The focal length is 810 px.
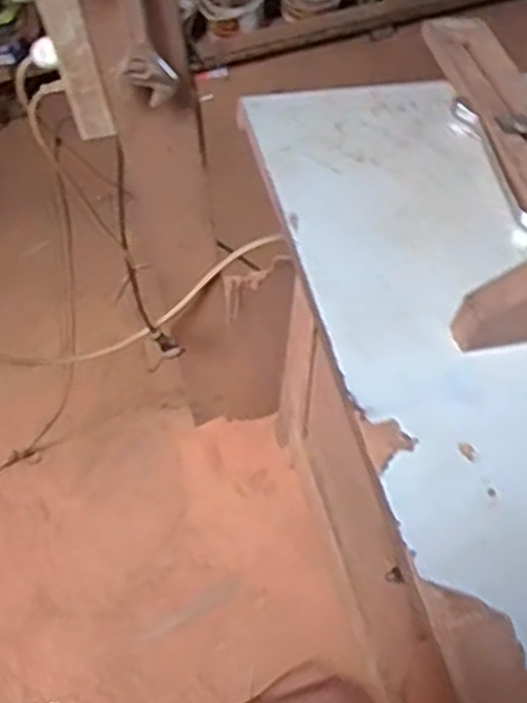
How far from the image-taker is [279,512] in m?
1.457

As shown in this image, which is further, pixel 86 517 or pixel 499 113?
pixel 86 517

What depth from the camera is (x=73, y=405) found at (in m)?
1.640

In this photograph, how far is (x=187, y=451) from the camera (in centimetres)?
156.8

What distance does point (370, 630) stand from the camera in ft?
3.800

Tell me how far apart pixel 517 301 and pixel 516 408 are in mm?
88

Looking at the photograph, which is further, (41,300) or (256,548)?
(41,300)

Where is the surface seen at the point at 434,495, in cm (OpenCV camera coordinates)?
(12.7, 10.5, 62.7)

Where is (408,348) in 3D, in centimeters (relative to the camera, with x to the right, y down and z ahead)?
(12.4, -0.4, 70.3)

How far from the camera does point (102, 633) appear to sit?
141.0 cm

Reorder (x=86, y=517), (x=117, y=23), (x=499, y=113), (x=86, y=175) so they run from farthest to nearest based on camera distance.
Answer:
(x=86, y=517) → (x=86, y=175) → (x=499, y=113) → (x=117, y=23)

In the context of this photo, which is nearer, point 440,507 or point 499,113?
point 440,507

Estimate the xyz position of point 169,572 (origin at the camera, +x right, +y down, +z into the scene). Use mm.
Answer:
(-159, 368, 1425)

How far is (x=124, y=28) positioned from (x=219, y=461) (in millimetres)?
945

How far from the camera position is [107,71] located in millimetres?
786

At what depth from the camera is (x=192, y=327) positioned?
50.93 inches

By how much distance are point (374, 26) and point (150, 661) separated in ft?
5.545

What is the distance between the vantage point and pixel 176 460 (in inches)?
61.66

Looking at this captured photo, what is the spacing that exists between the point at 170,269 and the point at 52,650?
2.198 feet

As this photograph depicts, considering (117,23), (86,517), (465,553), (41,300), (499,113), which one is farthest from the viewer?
(41,300)

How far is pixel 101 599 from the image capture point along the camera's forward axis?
1431 millimetres

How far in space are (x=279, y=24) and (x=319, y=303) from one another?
1621 millimetres

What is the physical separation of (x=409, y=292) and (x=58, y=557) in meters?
0.993
